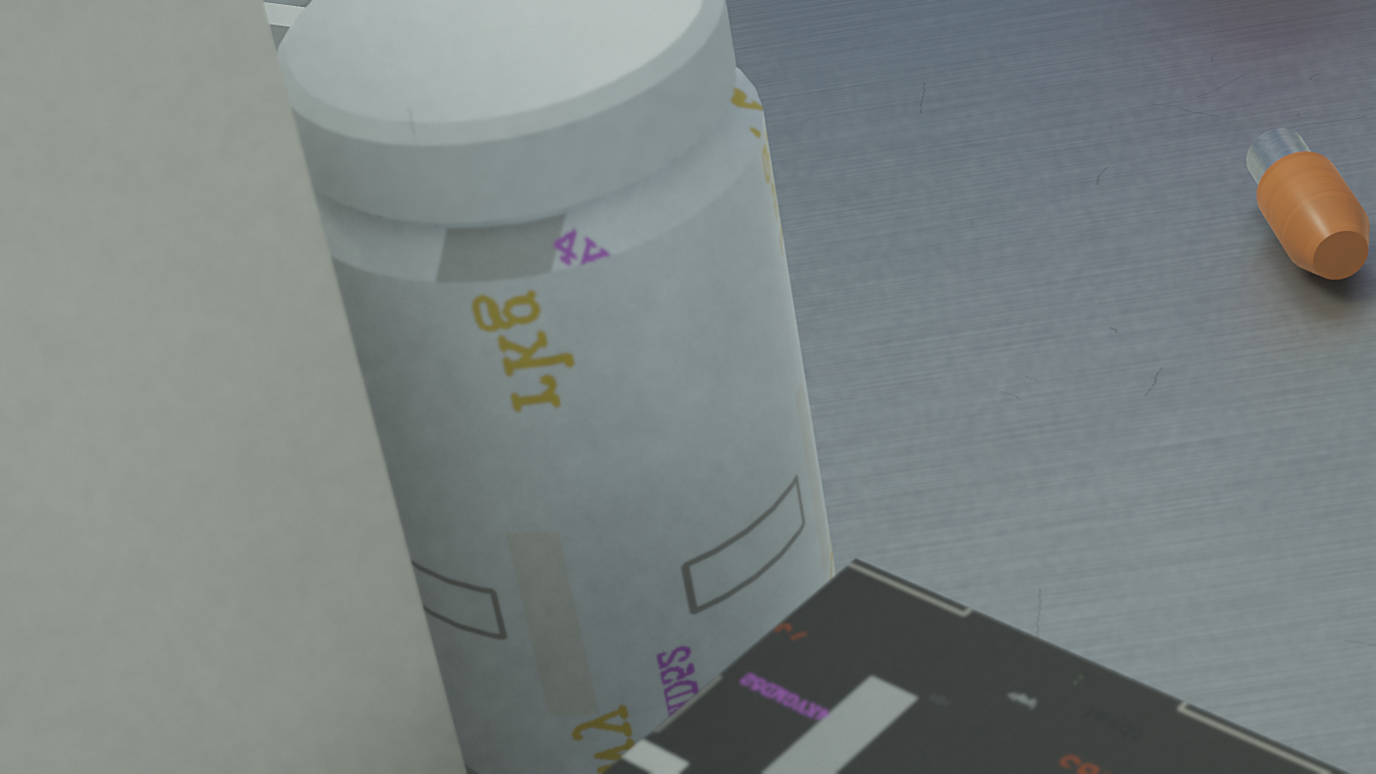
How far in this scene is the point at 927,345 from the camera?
0.512m

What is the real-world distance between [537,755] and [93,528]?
0.329 ft

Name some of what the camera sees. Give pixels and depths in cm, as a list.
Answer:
- jar (567,350): 36.0 cm

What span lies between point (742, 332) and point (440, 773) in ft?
0.223

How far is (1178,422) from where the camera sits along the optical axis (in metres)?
0.483

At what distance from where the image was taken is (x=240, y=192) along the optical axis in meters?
0.308

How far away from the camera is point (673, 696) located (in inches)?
15.51

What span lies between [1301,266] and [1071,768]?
0.213 metres

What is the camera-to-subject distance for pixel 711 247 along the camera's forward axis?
1.193ft

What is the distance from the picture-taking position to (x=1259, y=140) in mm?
527

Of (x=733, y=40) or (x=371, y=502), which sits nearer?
(x=371, y=502)

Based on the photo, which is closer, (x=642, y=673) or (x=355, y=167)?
(x=355, y=167)

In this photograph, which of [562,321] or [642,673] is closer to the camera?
[562,321]

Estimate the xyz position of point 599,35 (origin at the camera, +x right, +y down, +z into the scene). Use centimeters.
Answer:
(-1.1, -4.3, 35.9)

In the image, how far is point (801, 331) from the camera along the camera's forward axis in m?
0.521

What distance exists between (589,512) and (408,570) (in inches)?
1.52

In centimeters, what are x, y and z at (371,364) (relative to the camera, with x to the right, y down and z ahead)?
(-4.0, -0.3, 37.2)

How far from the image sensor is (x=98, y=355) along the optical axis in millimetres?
309
